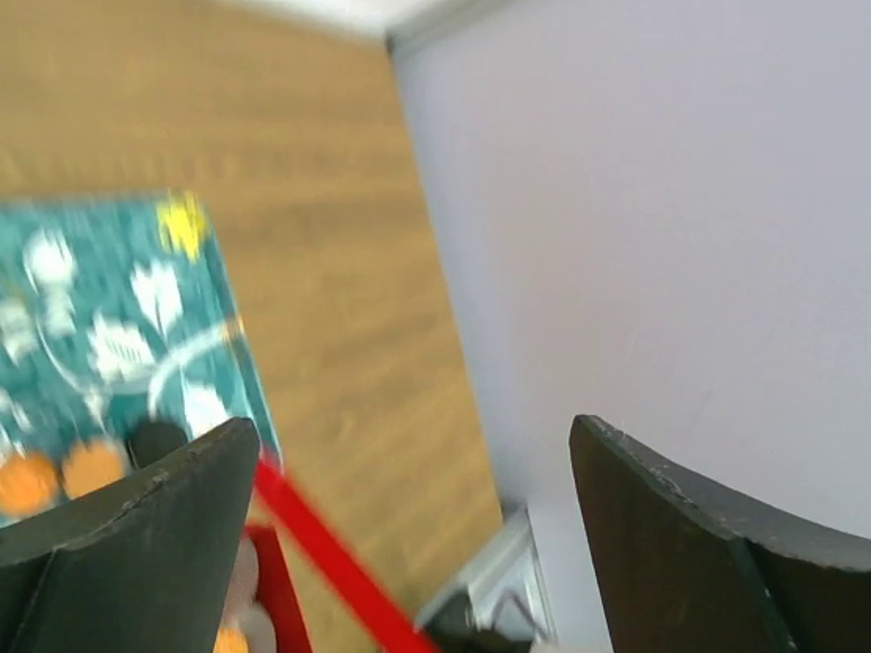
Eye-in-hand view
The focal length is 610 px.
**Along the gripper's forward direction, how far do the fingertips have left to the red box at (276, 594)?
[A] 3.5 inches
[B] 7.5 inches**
A

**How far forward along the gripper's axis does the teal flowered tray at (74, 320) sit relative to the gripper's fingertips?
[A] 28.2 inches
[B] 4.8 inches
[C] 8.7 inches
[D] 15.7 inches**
C

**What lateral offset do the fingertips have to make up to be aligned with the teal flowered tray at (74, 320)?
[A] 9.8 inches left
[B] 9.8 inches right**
A

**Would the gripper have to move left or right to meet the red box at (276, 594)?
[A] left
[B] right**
A

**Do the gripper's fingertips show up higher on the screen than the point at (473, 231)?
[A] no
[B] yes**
A

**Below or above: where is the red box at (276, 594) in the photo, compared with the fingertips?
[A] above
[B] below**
B

